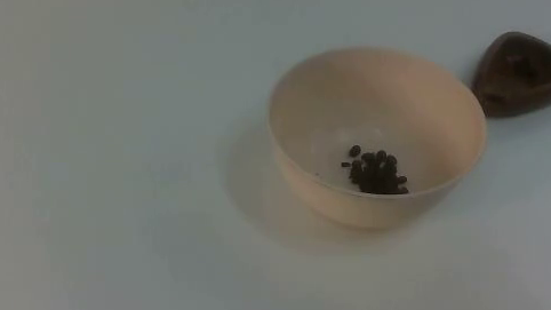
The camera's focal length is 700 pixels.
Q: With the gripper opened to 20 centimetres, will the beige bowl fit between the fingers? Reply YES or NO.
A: YES
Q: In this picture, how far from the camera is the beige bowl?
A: 53.1 centimetres
